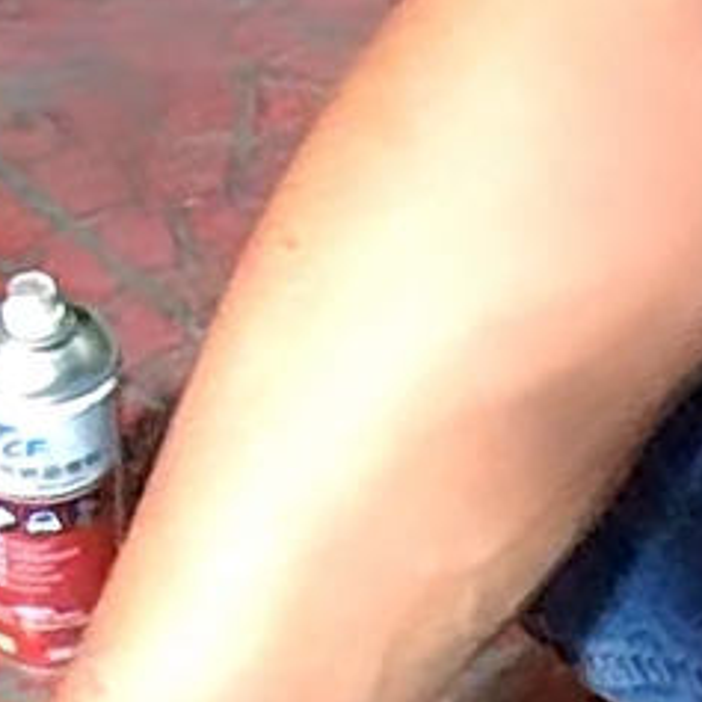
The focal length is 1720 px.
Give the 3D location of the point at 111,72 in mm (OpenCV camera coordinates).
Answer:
(-156, -180, 1111)

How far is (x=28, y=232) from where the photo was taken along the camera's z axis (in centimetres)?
95.5

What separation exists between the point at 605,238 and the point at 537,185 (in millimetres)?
16

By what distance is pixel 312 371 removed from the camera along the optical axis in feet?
1.05

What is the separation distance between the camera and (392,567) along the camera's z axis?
1.045 feet

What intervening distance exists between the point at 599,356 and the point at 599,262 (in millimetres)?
18

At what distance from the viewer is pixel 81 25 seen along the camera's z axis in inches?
45.65

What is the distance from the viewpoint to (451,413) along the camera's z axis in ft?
1.04

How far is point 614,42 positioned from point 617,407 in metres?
0.07

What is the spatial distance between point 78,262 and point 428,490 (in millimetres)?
647

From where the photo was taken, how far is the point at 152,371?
2.864 feet

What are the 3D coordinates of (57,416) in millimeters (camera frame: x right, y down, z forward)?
(-110, 24, 639)

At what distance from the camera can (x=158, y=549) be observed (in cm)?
32.3

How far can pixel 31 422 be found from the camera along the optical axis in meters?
0.64

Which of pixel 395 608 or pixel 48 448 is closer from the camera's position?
pixel 395 608

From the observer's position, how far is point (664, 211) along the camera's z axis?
324 mm

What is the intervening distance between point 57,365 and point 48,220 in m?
0.35

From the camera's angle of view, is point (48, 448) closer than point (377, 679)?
No

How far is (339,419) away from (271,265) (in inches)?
1.35

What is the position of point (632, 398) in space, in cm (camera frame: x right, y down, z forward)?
(5.4, 0.9, 33.5)
